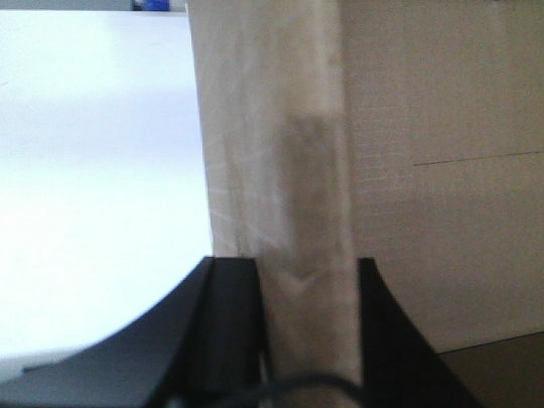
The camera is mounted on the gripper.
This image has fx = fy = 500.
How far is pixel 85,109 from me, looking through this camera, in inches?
28.4
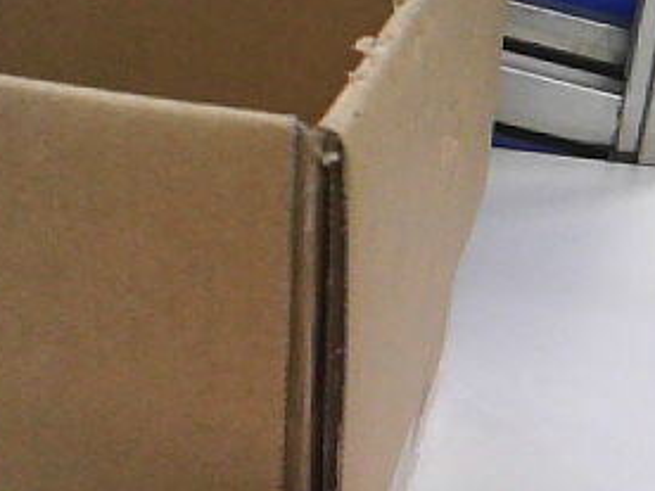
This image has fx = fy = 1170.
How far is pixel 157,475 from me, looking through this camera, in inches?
9.5
